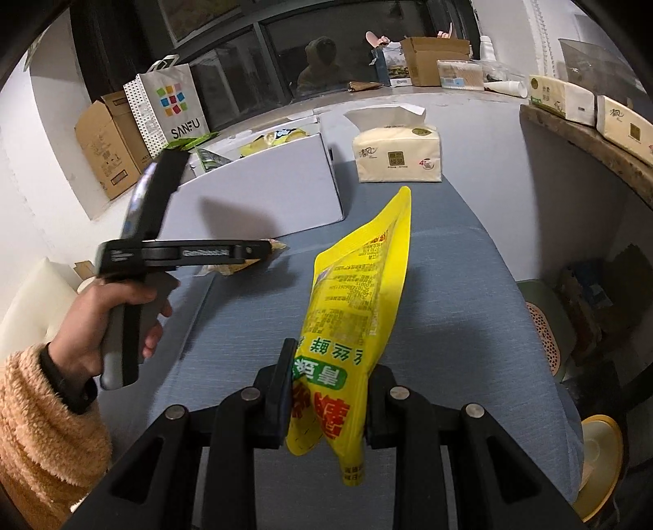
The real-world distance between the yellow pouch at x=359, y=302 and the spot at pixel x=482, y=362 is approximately 12.6 centimetres.
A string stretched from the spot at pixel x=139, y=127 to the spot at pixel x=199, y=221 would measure 77.5 centimetres.
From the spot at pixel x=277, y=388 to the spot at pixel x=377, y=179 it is 36.7 centimetres.
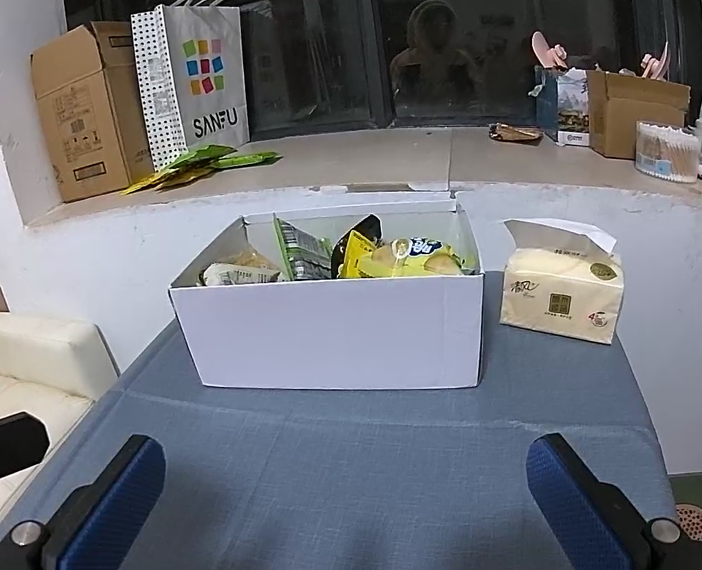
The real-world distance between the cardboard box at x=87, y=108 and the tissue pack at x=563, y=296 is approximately 95.9 centimetres.
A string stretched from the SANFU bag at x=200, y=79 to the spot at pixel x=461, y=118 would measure 65.2 centimetres.
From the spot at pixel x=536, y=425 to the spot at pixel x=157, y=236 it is 66.2 centimetres.
